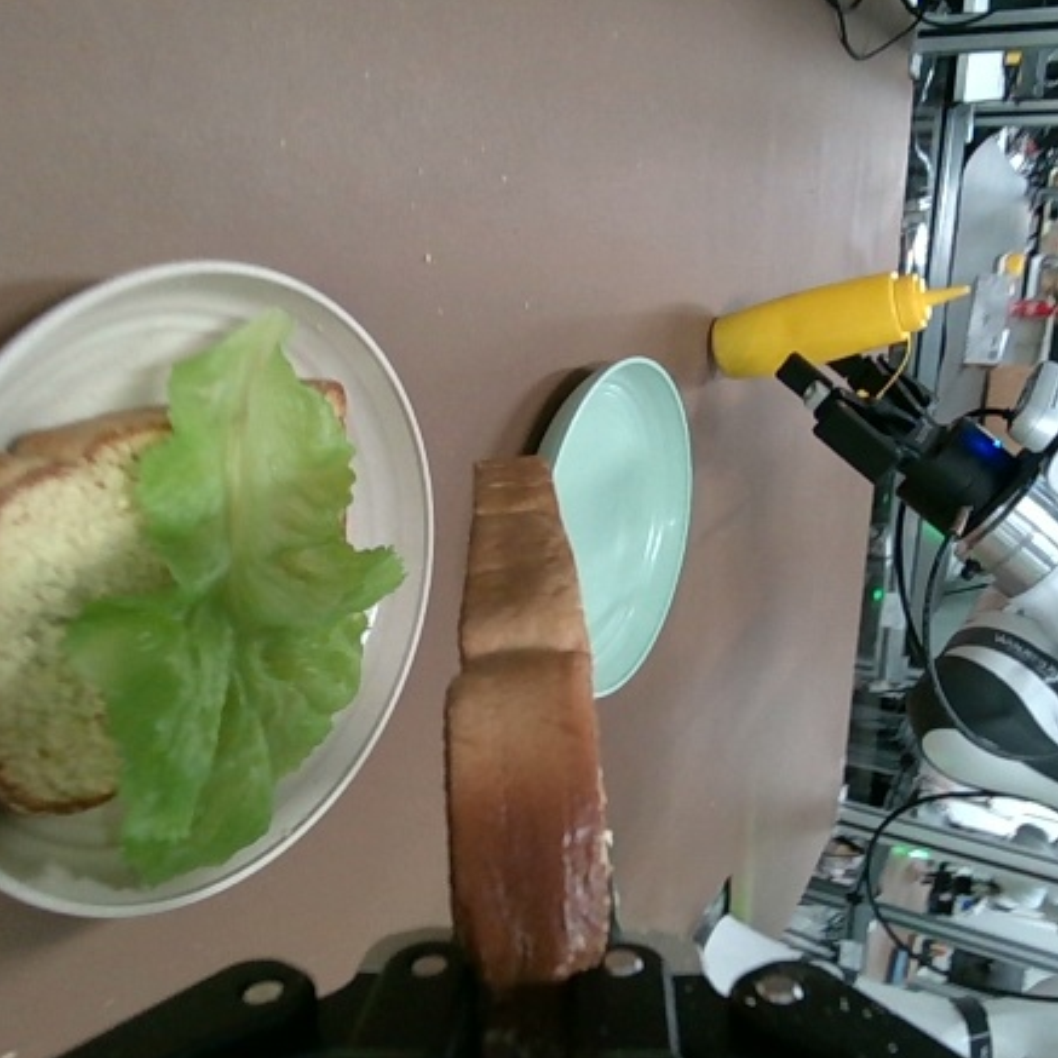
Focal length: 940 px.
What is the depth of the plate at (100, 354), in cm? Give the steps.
Real size ≈ 19.3 cm
Edges: (14, 893), (293, 278)
Size in the image = √((293 - 14)² + (893 - 278)²) = 675 px
Depth = focal length · real size / size in the image = 940 · 19.3 / 675 = 26.9 cm
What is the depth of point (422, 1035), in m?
0.100
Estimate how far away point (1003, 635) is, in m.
0.661
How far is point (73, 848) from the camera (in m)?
0.268
